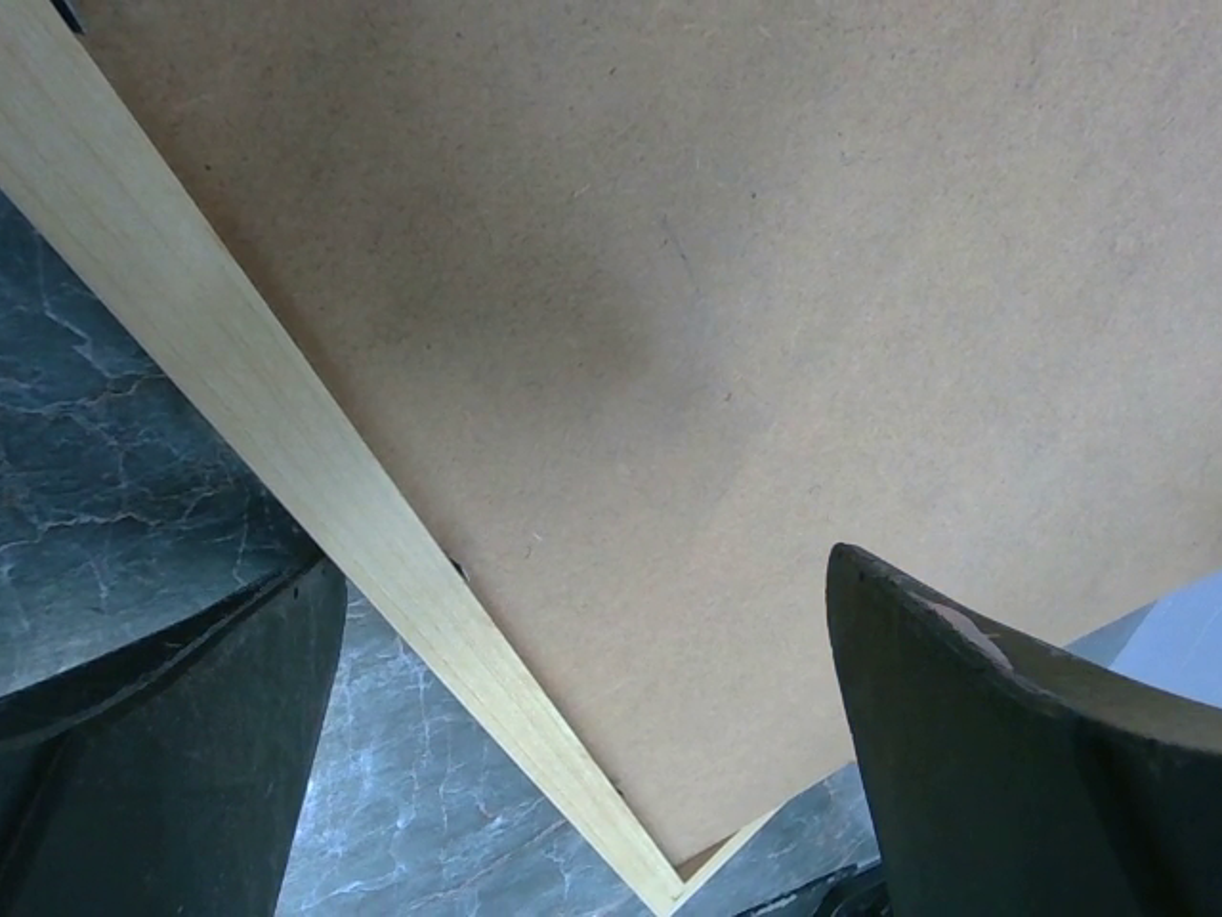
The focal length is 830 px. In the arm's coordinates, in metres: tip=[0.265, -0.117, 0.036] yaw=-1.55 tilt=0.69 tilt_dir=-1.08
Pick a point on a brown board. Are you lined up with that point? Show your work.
Brown board: pixel (751, 281)
Going straight down, the gripper lands at: (526, 514)
Gap right in the picture: about 0.044 m
Gap up in the picture: about 0.041 m
Picture right, in the arm's axes = (cos(yaw), sin(yaw)) = (cos(-1.55), sin(-1.55)) = (0.021, -1.000)
Picture up, in the arm's axes = (-sin(yaw), cos(yaw)) = (1.000, 0.021)
Move = gap right * picture right + gap up * picture up = 0.044 * (0.021, -1.000) + 0.041 * (1.000, 0.021) = (0.042, -0.043) m
Goal = tip + move = (0.265, -0.117) + (0.042, -0.043) = (0.307, -0.160) m
Distance to move = sqrt(0.042^2 + (-0.043)^2) = 0.060 m
Lined up (within 0.02 m)? 0.060 >= 0.02, so no
